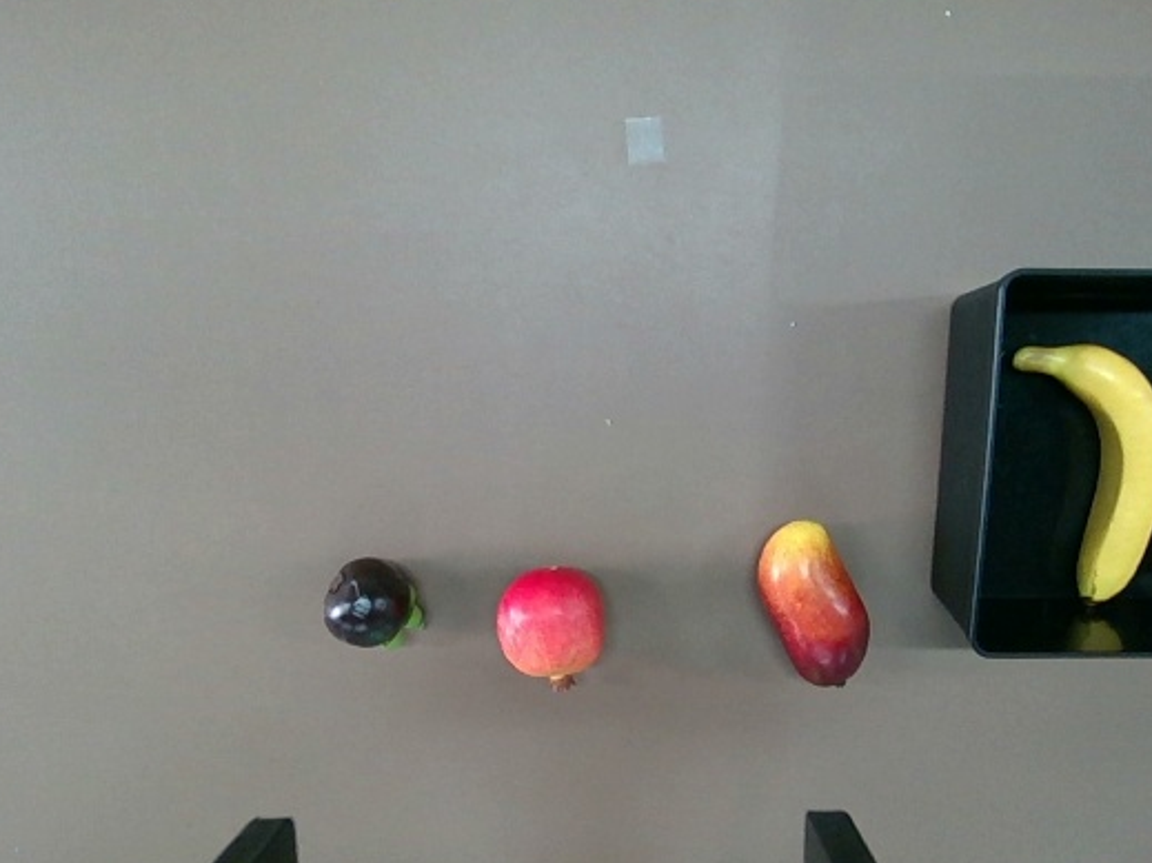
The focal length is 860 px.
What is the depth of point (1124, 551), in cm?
59.5
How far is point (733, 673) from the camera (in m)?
0.66
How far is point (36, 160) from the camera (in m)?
0.59
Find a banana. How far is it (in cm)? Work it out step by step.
Pixel: (1104, 378)
Edges: (1076, 344), (1138, 563)
Apparent span = √((1138 − 1076)² + (563 − 344)²) = 228 px
Actual span ≈ 16.0 cm
Distance = focal length × actual span / apparent span = 860 × 16.0 / 228 = 60.4 cm
